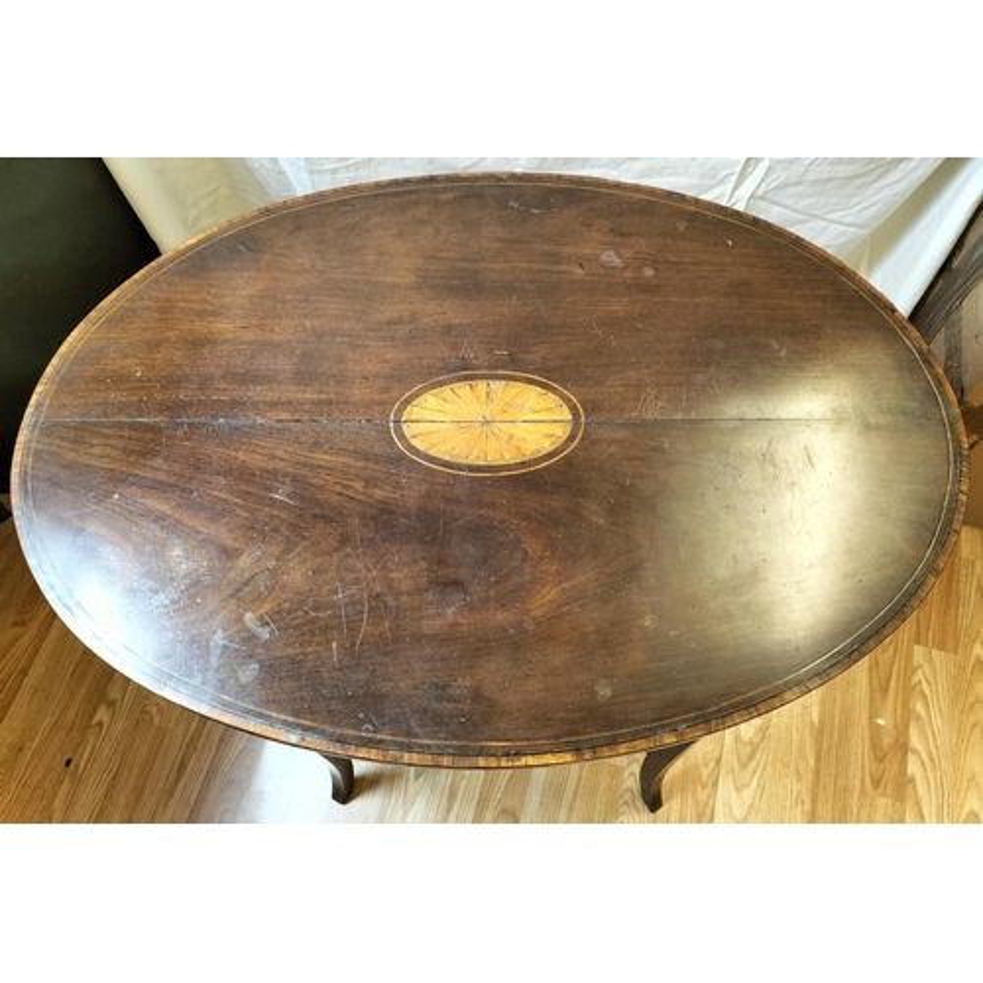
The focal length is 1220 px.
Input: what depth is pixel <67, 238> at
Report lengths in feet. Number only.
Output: 5.3
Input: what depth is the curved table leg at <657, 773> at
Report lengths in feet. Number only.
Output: 4.7
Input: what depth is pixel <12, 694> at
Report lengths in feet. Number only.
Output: 5.4
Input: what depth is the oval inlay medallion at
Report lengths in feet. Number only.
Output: 4.1
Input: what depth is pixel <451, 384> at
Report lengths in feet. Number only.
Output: 4.2
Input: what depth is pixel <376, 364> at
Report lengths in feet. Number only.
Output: 4.3
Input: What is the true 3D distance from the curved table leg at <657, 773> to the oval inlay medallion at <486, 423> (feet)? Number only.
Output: 1.6
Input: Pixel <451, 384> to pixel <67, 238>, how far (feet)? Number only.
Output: 2.2
